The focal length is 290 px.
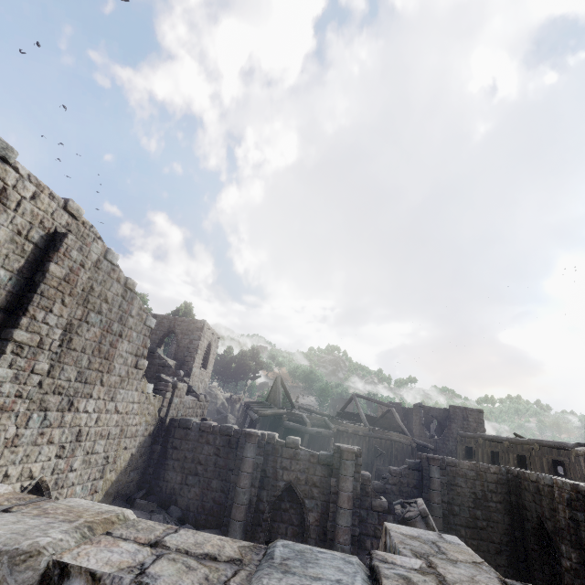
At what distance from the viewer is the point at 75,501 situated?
7.37ft

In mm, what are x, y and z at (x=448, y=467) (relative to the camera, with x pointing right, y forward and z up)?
(9324, 17500, -10473)

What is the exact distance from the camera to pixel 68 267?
8875 millimetres

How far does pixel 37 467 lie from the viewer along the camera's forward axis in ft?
29.1

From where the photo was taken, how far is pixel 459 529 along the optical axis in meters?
16.3

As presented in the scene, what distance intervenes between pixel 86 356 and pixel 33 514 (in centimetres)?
1014

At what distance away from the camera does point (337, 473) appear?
1348 centimetres

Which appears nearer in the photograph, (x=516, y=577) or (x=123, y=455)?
(x=123, y=455)

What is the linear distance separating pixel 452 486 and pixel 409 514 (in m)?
6.53

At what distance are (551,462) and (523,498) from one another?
5520 millimetres

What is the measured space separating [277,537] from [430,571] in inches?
576

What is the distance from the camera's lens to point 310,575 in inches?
63.8

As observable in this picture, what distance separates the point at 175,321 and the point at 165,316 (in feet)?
3.69

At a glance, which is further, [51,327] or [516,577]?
[516,577]

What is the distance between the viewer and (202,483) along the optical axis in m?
14.1

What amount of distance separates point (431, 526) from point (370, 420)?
25.8 m

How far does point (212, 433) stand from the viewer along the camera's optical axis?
15.0m

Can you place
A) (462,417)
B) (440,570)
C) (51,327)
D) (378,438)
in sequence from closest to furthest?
(440,570)
(51,327)
(378,438)
(462,417)

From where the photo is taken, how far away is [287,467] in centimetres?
1402

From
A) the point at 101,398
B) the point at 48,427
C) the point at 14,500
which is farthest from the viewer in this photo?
the point at 101,398

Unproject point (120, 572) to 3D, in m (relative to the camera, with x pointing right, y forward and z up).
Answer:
(-0.88, 1.50, -1.43)

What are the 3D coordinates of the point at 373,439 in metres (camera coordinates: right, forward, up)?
(7.90, 28.56, -14.33)

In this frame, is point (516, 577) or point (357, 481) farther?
point (516, 577)
